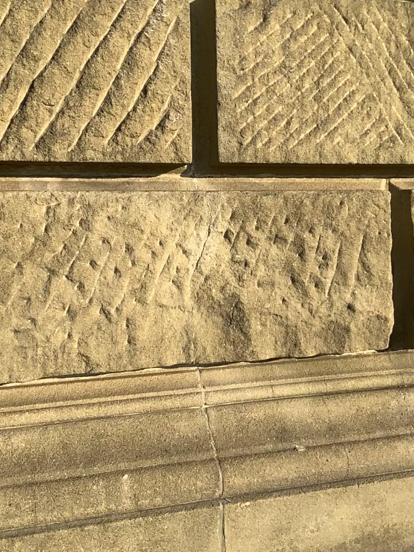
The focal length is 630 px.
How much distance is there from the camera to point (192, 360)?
5.33ft

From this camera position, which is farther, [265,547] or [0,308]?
[265,547]

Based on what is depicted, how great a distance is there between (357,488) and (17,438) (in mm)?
848

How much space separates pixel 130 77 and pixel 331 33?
1.80 ft

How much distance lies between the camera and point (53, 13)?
141 centimetres

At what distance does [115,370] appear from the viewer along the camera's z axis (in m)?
1.56

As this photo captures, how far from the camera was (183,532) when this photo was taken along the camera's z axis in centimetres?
151

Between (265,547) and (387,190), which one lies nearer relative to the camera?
(265,547)

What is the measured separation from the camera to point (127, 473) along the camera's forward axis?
1479 mm

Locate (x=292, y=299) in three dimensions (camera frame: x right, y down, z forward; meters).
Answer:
(0.22, 0.06, 1.64)

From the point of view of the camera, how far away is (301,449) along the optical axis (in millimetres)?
1601

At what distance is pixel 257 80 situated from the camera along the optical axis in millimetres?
1558

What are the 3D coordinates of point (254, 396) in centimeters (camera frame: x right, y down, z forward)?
(13, 32, 169)

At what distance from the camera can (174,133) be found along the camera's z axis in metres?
1.52

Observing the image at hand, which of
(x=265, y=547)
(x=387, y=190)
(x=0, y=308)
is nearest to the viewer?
(x=0, y=308)

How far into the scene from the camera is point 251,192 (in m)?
1.60

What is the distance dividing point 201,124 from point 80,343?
1.99 feet

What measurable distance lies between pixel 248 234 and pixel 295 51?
0.49 meters

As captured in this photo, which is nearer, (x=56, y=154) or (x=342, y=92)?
(x=56, y=154)

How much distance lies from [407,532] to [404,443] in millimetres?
231

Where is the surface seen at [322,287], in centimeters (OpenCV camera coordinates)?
(31, 3, 166)

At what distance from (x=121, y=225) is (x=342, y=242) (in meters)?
0.59

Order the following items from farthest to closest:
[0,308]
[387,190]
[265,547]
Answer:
[387,190]
[265,547]
[0,308]
